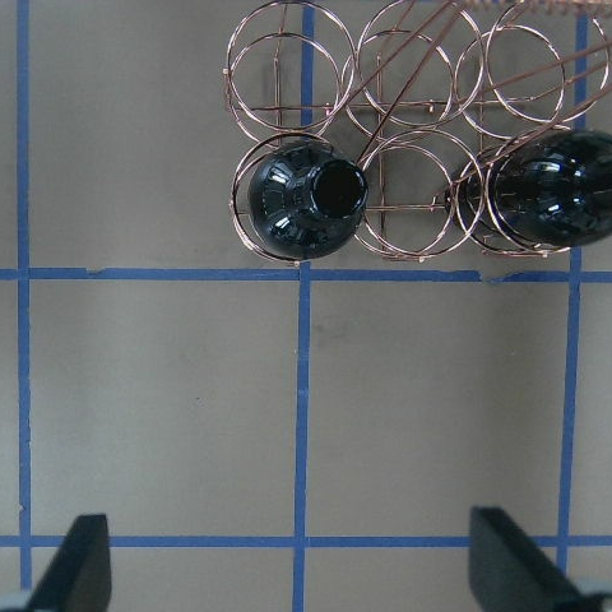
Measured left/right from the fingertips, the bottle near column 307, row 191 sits 0.7 inches to the right.
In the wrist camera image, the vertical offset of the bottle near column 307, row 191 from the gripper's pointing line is 3.9 inches up.
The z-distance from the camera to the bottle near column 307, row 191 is 10.3 inches.
